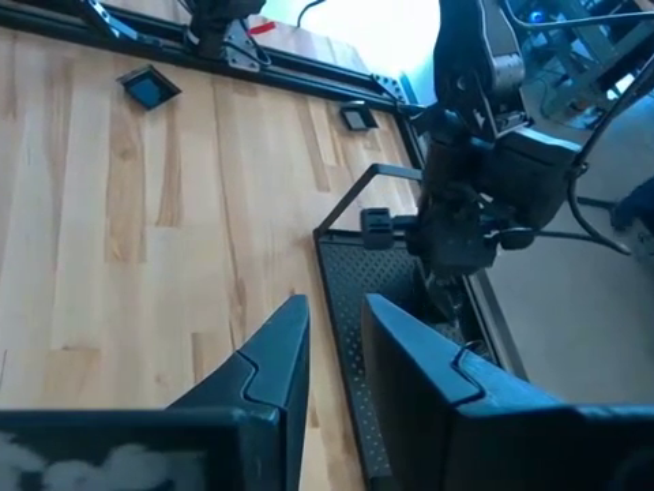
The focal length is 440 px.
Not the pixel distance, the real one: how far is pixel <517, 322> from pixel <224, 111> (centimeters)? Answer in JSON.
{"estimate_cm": 179.5}

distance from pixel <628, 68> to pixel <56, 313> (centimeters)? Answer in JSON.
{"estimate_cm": 381.9}

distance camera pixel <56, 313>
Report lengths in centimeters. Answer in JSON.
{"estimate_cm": 41.2}

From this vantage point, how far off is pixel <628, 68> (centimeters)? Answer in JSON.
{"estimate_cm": 314.4}

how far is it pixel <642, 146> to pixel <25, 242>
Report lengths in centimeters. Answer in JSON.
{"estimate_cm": 452.4}

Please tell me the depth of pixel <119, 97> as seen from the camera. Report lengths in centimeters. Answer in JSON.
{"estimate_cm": 57.0}

